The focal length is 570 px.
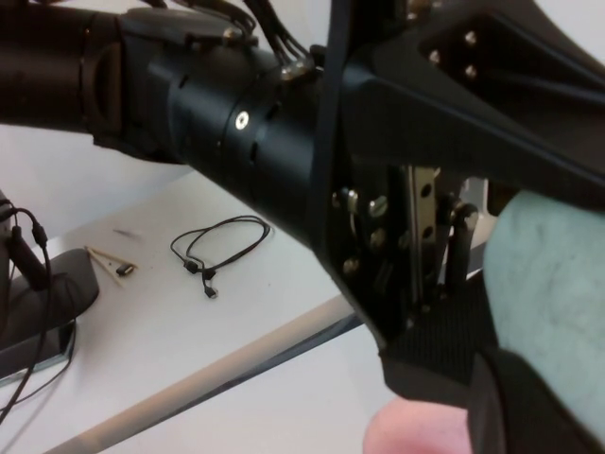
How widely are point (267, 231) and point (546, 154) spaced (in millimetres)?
753

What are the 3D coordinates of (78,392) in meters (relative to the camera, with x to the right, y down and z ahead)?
(-0.260, 0.178, 0.681)

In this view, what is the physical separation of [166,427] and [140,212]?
0.620 metres

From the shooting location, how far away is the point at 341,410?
513mm

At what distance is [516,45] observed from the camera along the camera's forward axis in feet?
0.475

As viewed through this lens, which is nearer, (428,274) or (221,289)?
(428,274)

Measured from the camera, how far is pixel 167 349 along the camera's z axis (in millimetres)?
690

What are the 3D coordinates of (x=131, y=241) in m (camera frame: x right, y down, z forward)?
(-0.292, -0.001, 1.004)

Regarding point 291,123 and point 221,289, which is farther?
point 221,289

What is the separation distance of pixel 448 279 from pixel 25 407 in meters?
0.656

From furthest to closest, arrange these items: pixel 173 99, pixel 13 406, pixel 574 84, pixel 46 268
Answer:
1. pixel 46 268
2. pixel 13 406
3. pixel 173 99
4. pixel 574 84

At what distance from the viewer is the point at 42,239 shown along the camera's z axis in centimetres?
85.9

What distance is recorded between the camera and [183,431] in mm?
558

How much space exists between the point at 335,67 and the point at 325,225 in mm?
46

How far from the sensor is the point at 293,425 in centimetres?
51.8

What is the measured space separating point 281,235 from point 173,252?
7.58 inches

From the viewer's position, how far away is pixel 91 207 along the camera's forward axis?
1426 millimetres

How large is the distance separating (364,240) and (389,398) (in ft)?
1.202

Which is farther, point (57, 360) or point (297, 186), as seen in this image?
point (57, 360)

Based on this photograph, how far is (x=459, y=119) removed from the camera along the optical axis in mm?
123

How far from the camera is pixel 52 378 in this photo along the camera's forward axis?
72.4 centimetres

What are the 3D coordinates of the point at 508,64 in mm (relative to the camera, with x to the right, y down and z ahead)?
(55, -46, 148)

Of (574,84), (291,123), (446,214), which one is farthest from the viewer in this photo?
(291,123)
